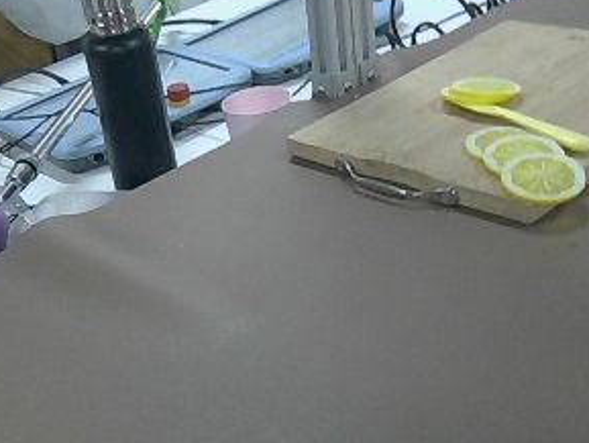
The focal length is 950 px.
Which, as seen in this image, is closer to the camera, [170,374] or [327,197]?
[170,374]

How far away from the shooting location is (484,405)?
0.570m

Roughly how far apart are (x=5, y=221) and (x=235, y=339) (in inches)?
14.03

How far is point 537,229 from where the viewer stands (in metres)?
0.762

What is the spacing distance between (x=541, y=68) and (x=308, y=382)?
552mm

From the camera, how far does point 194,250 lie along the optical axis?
2.624ft

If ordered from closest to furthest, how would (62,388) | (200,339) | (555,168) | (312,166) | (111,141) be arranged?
(62,388), (200,339), (555,168), (312,166), (111,141)

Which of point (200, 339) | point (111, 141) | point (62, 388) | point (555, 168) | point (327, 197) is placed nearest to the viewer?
point (62, 388)

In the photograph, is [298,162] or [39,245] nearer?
[39,245]

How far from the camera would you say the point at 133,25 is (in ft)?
3.301

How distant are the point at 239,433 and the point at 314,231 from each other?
278 millimetres

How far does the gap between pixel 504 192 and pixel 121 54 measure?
1.440 feet

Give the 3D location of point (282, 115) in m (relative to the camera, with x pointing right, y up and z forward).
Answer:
(-0.015, 0.120, 1.098)

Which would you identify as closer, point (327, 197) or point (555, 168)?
point (555, 168)

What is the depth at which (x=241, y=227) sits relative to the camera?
2.734 feet

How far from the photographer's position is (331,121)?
96.8cm

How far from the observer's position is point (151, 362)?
64.3 centimetres

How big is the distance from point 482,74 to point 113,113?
394mm

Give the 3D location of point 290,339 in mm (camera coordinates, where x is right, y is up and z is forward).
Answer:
(-3, -82, 656)

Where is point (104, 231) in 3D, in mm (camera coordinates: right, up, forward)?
(-172, -9, 852)

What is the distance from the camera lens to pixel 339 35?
0.991m

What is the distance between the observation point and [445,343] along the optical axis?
0.634 meters

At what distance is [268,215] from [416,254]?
157mm
